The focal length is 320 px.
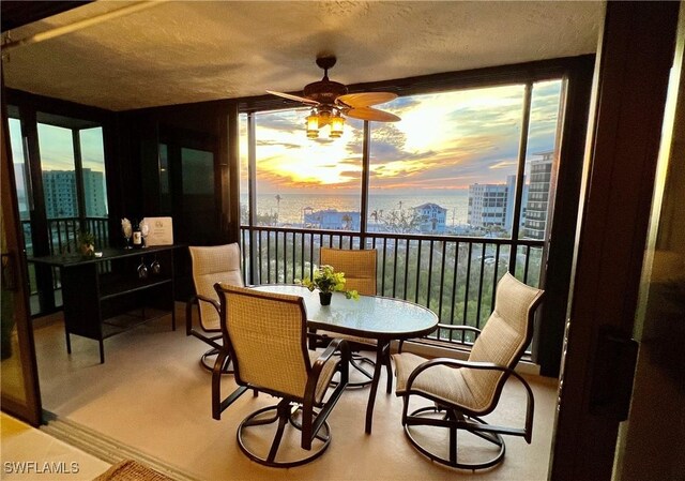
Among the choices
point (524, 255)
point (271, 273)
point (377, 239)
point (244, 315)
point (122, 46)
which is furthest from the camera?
point (271, 273)

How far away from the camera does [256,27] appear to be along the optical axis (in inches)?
74.9

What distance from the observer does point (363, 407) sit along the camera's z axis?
2258 mm

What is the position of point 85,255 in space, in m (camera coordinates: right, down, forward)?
(-2.29, 0.13, 2.83)

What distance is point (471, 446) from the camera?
6.29 feet

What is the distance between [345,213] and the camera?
3385 mm

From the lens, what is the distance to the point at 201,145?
364 cm

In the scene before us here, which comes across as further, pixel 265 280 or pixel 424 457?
pixel 265 280

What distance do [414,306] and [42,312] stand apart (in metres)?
3.96

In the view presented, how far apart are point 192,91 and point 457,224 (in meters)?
2.91

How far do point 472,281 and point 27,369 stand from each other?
3358 mm

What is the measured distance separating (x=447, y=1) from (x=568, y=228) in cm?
182

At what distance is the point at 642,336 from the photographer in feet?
2.65

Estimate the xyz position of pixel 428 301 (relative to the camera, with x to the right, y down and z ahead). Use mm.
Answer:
(879, 622, 3254)

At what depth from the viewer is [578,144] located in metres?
2.33

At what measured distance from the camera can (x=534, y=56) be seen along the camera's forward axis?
7.44 ft

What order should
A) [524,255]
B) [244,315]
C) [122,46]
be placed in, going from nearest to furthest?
[244,315], [122,46], [524,255]

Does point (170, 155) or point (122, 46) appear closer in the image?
point (122, 46)

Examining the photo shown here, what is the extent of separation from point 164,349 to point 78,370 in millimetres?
621

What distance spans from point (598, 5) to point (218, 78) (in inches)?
105

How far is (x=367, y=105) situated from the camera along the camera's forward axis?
6.37 feet

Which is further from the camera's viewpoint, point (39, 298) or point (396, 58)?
point (39, 298)

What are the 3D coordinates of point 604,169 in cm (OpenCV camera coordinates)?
(59, -16, 72)
